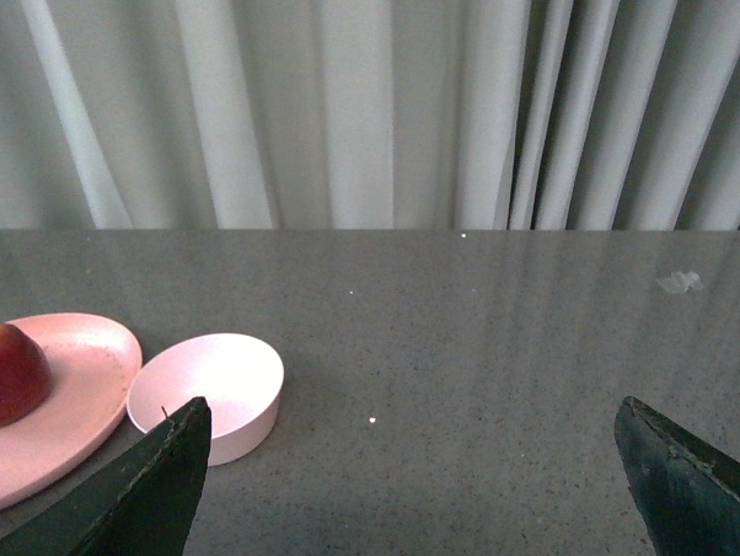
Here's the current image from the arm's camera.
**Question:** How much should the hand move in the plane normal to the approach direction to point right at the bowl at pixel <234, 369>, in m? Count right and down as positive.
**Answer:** -0.133, 0.202

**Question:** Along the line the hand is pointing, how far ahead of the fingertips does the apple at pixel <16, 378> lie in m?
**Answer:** 0.228

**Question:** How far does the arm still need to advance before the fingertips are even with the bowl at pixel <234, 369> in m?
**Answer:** 0.272

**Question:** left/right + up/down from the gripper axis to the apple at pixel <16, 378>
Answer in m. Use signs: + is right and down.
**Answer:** -0.294, 0.178

